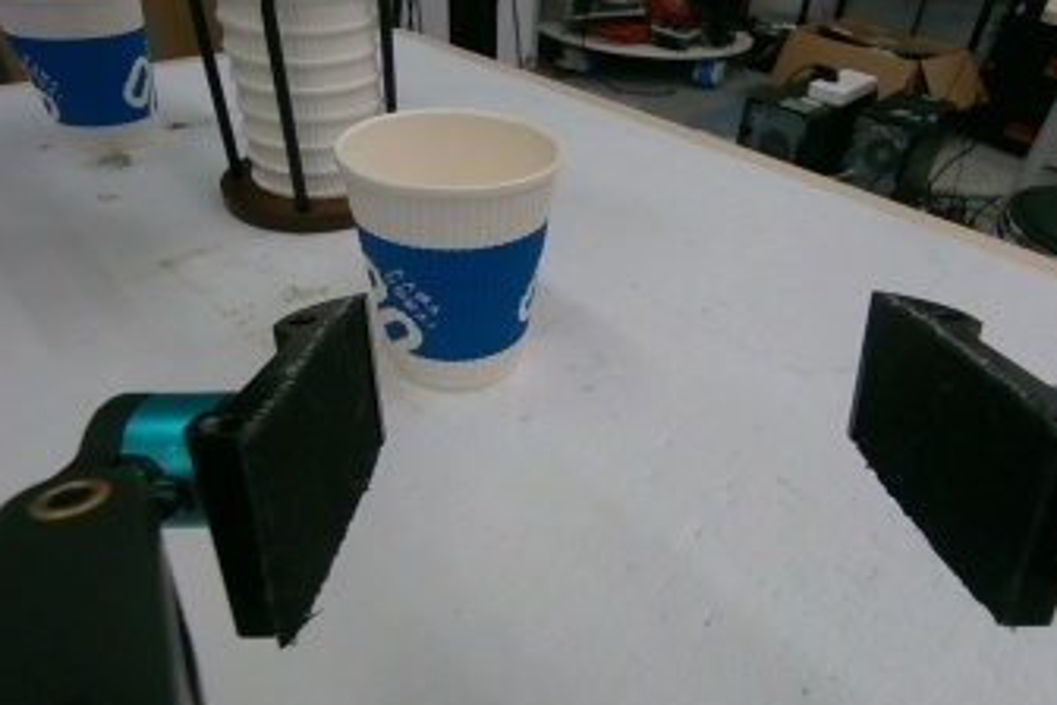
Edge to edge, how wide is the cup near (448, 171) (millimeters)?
I'd put it at 64 mm.
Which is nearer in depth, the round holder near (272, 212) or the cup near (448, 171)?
The closer one is the cup.
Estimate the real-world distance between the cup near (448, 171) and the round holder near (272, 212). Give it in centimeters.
Just about 13.9 cm.
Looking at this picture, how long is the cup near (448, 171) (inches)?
I'd put the cup near (448, 171) at 4.3 in.
